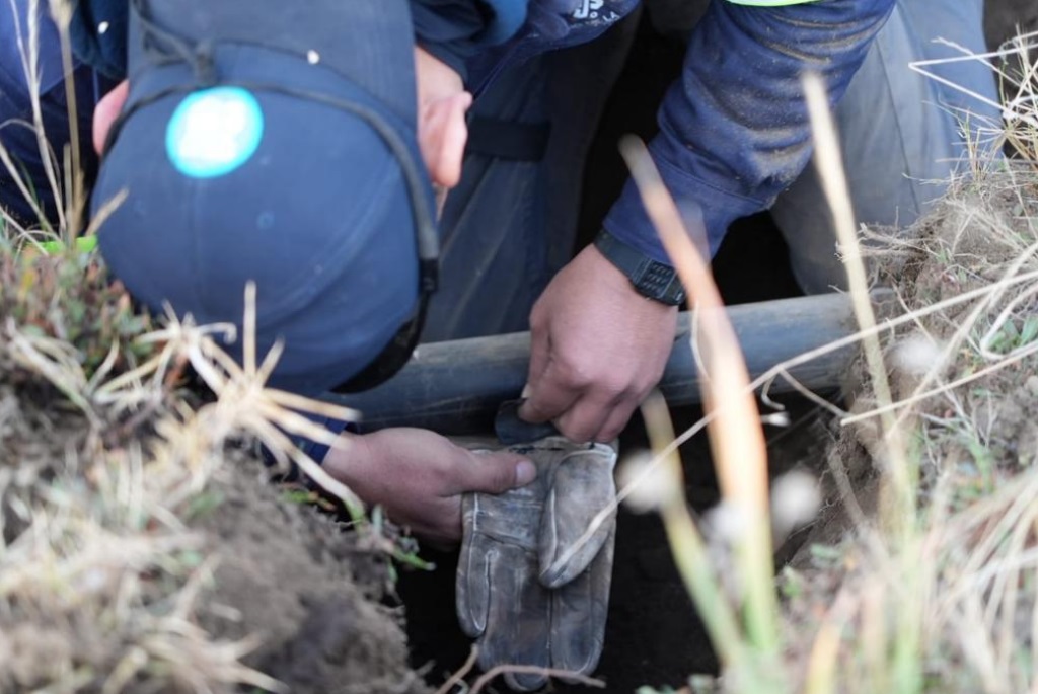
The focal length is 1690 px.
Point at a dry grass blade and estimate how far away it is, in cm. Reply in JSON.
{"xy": [721, 403], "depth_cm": 99.7}
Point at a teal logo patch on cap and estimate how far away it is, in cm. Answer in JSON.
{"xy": [214, 132], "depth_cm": 96.8}
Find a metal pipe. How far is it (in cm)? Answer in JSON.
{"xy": [505, 364], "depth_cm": 137.4}
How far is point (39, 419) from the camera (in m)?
0.96
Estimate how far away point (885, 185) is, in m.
1.53
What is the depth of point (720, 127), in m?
1.28
